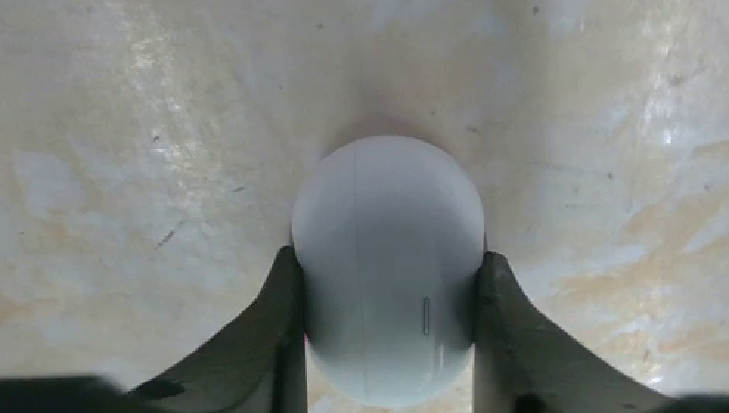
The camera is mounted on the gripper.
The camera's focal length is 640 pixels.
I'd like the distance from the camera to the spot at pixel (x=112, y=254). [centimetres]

about 15.6 centimeters

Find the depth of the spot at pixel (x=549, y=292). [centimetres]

about 15.9 centimeters

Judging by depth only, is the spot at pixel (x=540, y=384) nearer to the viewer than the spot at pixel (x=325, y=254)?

yes

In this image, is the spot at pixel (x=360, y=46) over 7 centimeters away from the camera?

yes

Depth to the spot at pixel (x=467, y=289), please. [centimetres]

about 12.8 centimeters

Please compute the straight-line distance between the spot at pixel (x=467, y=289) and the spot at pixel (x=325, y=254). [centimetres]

about 2.9 centimeters

